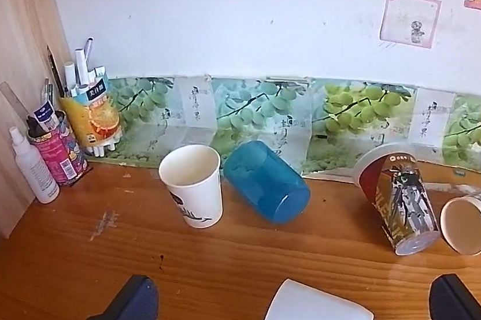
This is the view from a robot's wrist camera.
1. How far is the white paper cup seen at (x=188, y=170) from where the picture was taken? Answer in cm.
About 41.0 centimetres.
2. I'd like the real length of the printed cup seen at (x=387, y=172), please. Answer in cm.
About 12.9 centimetres.
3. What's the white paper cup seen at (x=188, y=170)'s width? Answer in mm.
About 61 millimetres.
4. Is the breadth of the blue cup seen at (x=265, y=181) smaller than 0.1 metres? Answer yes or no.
Yes.
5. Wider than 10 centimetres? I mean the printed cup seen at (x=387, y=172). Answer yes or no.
No.
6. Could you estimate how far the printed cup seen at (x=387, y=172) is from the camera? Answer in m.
About 0.395 metres.
